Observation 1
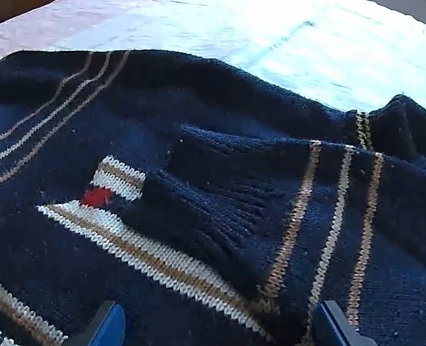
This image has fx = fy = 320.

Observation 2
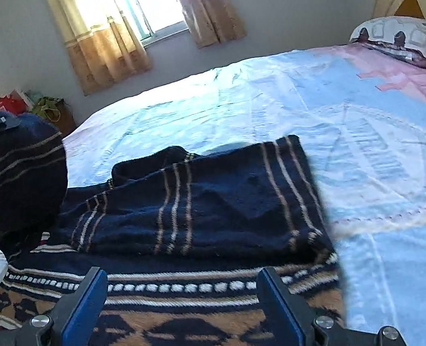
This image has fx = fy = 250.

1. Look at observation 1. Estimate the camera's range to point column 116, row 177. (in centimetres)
15.8 cm
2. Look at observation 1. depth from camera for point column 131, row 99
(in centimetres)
22.2 cm
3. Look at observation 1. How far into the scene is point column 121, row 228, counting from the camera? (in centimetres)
13.4 cm
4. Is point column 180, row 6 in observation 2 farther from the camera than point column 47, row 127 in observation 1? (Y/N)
Y
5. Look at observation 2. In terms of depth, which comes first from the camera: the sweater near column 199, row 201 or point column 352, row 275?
point column 352, row 275
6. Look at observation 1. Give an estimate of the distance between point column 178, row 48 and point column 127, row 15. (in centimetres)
17.5 cm
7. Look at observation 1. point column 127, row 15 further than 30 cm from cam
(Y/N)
Y
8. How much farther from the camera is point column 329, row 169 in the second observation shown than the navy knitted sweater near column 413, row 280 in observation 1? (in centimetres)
18.1 cm
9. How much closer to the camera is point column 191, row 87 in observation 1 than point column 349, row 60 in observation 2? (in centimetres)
48.4 cm
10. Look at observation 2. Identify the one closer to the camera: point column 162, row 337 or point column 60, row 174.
point column 162, row 337
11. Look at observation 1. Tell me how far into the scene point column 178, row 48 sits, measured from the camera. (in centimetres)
32.4 cm
